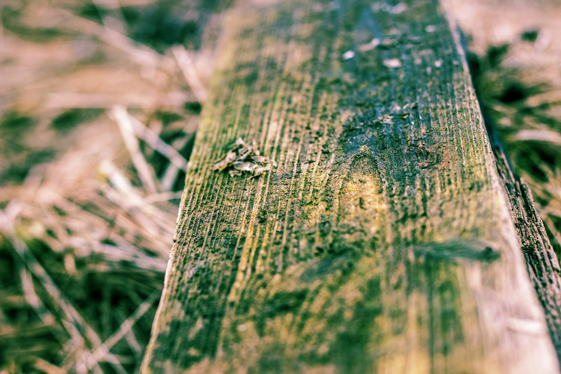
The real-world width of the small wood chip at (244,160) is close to 0.6 inches.
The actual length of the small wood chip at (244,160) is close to 1.1 inches.
